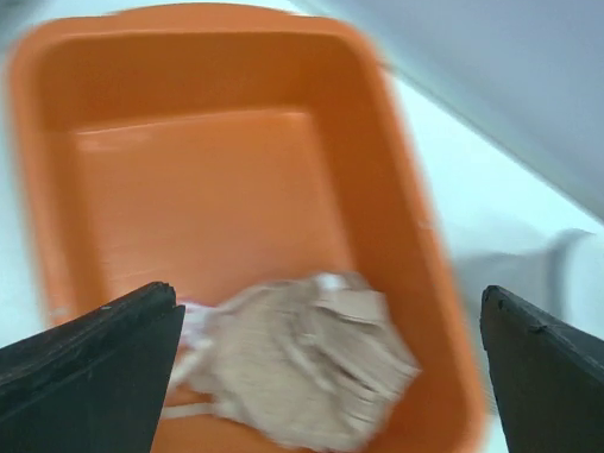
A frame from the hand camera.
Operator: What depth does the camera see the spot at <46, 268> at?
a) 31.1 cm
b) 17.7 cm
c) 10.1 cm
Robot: a)
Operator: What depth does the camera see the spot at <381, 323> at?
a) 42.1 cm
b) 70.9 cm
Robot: a)
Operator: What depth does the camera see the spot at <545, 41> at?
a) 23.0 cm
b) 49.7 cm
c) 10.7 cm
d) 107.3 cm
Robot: b)
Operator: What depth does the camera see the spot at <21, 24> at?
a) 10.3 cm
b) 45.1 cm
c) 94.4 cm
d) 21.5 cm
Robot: b)
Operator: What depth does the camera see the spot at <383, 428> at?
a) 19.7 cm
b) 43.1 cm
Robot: b)
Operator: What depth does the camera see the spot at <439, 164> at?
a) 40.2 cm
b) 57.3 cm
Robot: b)
